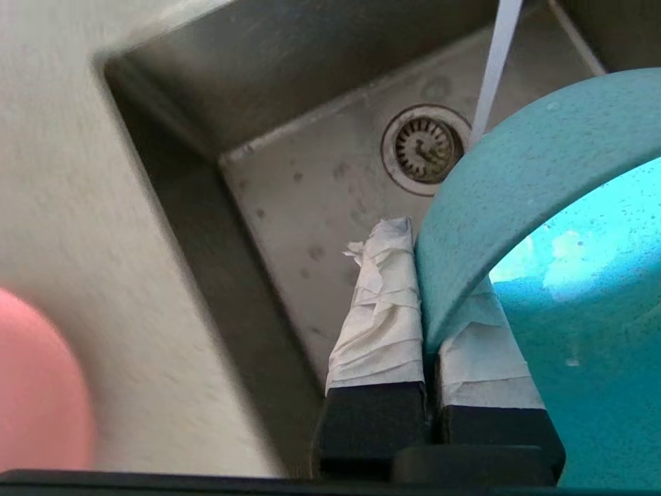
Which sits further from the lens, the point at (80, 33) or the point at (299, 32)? point at (299, 32)
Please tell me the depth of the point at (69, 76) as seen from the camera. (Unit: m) 0.354
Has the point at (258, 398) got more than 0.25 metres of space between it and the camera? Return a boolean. true
